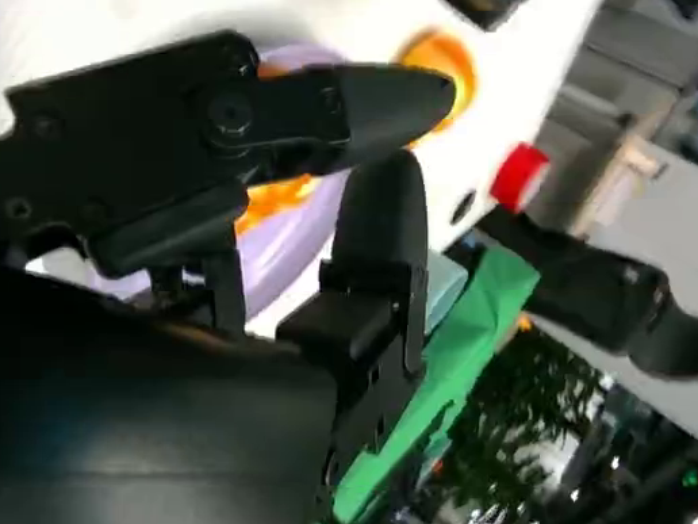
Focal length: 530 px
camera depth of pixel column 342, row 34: 0.31m
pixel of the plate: column 303, row 241
